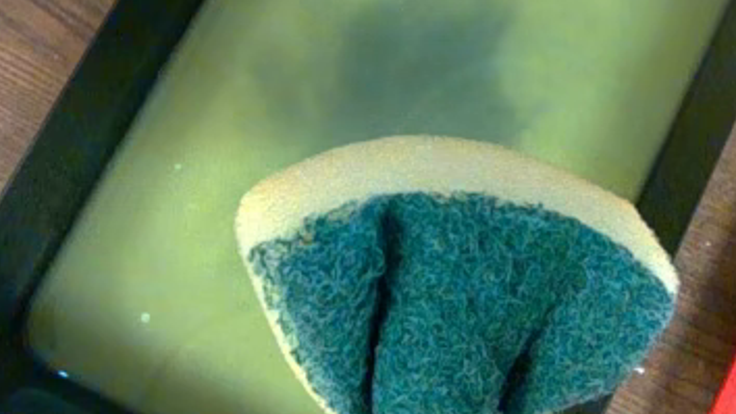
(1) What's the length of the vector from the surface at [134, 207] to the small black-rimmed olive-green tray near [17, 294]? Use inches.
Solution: Around 1.8 inches
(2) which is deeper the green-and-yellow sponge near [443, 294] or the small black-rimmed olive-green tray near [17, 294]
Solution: The small black-rimmed olive-green tray
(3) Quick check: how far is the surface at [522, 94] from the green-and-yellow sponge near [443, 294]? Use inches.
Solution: Around 7.3 inches
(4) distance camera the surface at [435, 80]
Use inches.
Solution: Around 9.6 inches
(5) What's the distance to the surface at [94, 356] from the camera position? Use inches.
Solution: Around 9.2 inches
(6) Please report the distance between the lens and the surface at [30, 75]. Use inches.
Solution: Around 9.9 inches
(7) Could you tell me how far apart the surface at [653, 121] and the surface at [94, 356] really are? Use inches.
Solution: Around 8.4 inches
